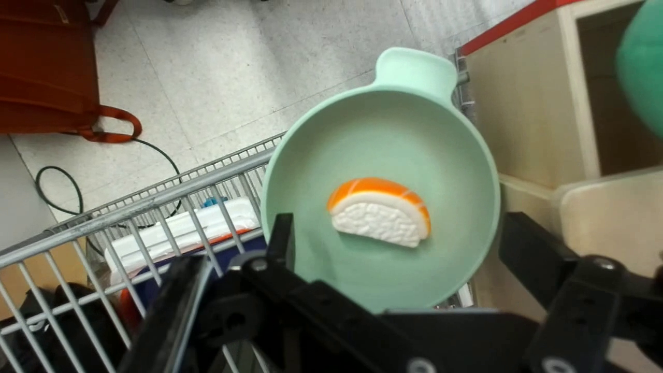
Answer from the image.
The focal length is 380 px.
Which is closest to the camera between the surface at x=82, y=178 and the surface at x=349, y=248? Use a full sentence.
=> Comparing how far the surface at x=82, y=178 and the surface at x=349, y=248 are from the camera, the nearer is the surface at x=349, y=248.
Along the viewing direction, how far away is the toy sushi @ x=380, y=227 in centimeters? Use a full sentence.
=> In camera coordinates, the toy sushi @ x=380, y=227 has a depth of 21.2 cm.
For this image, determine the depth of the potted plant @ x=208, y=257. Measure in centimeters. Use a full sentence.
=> I can't tell, because I don't see any potted plant.
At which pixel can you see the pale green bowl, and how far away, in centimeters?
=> x=384, y=129, 19.9 cm
